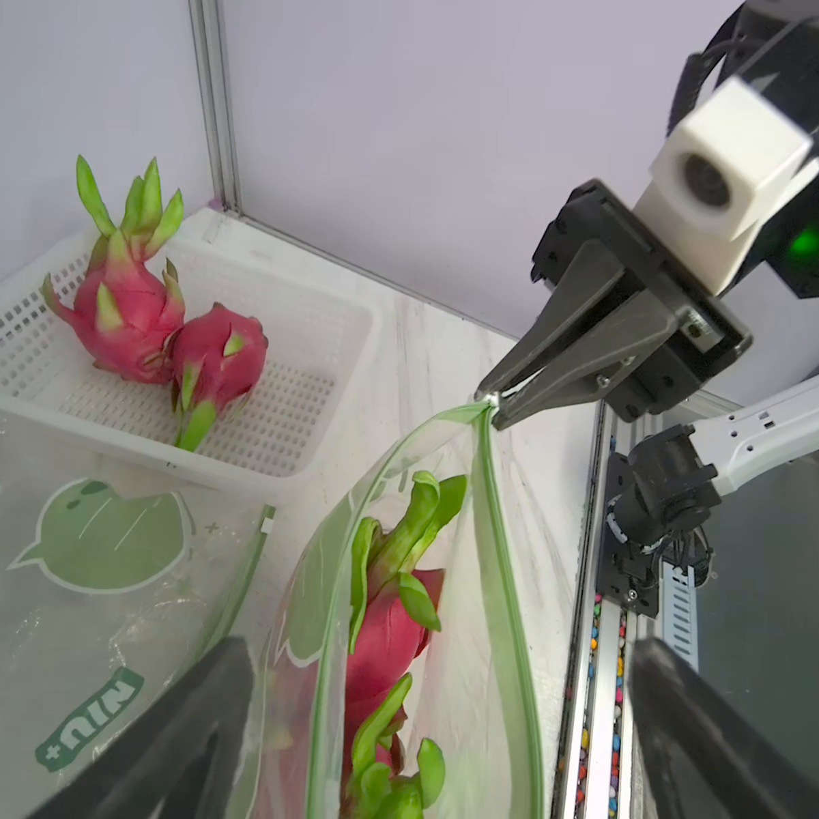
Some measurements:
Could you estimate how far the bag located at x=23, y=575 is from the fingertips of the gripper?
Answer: 14.6 in
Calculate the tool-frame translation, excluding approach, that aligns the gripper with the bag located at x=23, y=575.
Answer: 11.5 in to the left, then 6.0 in down
